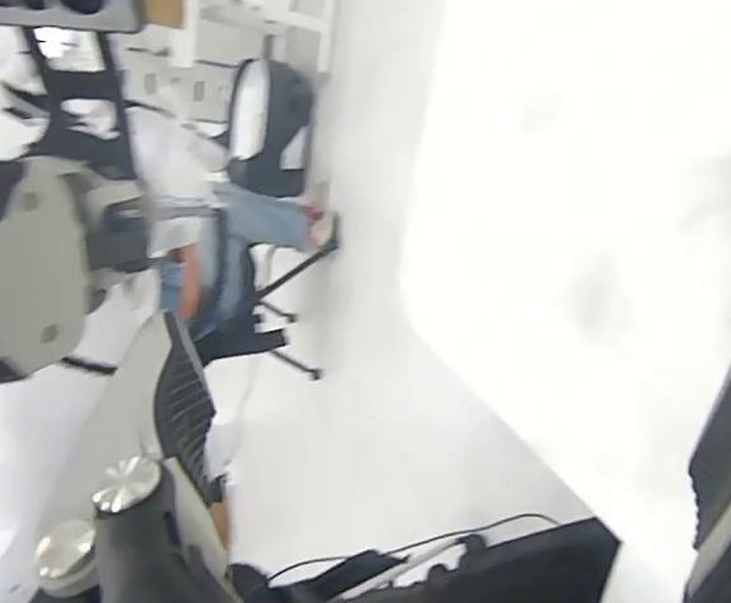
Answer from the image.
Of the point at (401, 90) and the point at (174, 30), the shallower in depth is the point at (401, 90).
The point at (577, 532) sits 0.84 meters from the camera.
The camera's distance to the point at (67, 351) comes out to 0.20 meters.
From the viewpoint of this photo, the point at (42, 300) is 0.19 meters away.
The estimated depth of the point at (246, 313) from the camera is 2.49 meters.
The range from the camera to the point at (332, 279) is 2.68 meters.
